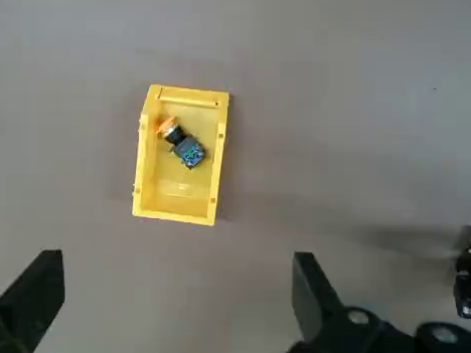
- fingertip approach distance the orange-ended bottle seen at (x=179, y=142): 420 millimeters
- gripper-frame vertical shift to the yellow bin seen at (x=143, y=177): 61 millimeters down
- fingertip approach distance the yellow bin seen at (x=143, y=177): 375 millimeters
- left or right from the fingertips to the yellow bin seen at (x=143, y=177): Left
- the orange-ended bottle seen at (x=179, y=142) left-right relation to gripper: Left
